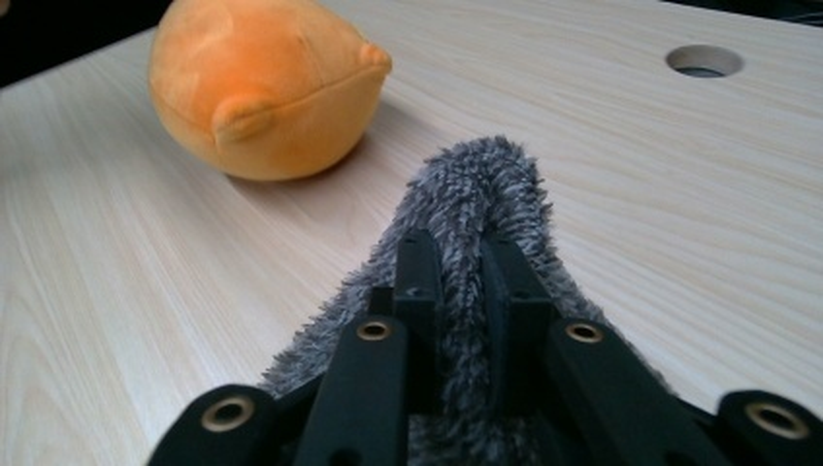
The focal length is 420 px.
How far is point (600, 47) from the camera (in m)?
0.343
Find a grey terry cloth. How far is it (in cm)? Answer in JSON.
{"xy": [476, 193], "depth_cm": 11.9}
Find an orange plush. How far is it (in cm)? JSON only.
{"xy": [266, 70], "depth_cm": 21.0}
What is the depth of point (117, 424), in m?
0.186
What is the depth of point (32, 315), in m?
0.236
